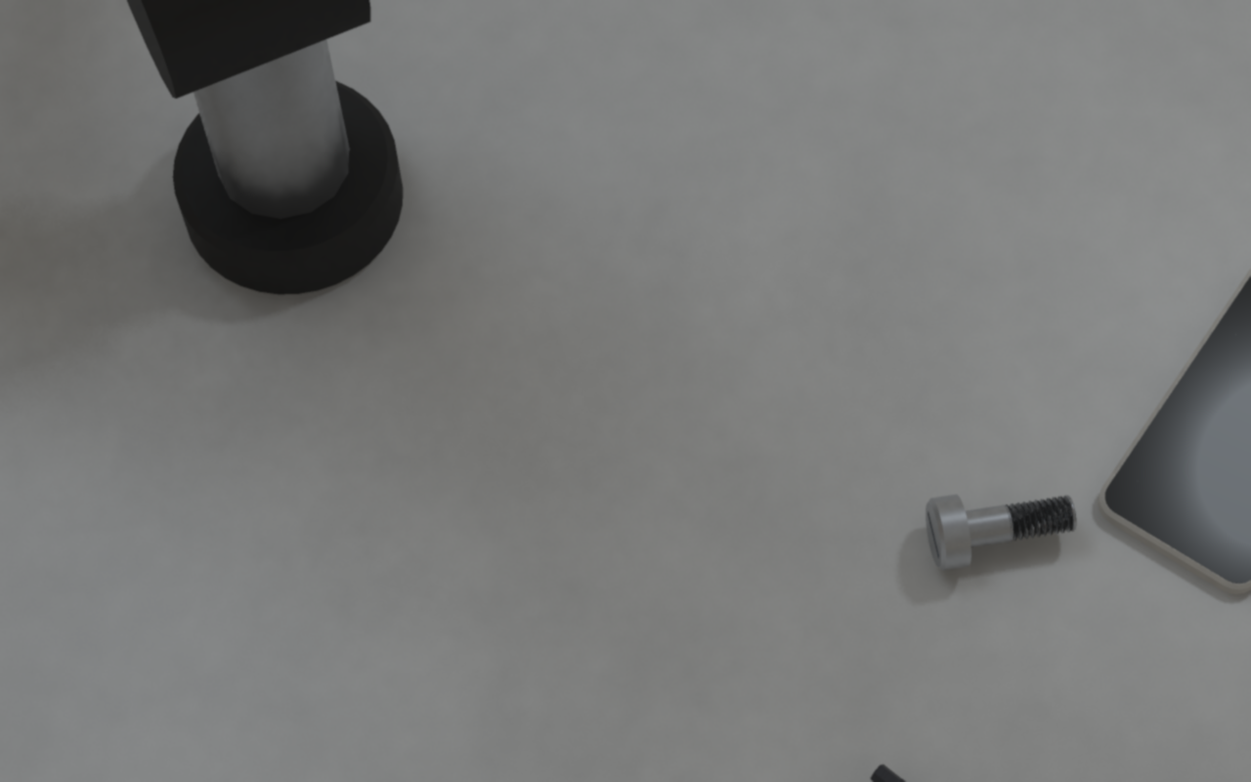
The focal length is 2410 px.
the bolt seen at (990, 525) to pixel (1238, 579) dist: 106 millimeters
distance from camera to the bolt seen at (990, 525): 995 millimeters
range pixel (858, 154) to pixel (838, 84): 39 millimeters
line length pixel (295, 189) to pixel (194, 220): 52 millimeters
depth to pixel (295, 189): 1034 millimeters
estimated 3D distance, pixel (322, 264) to pixel (789, 452): 219 millimeters
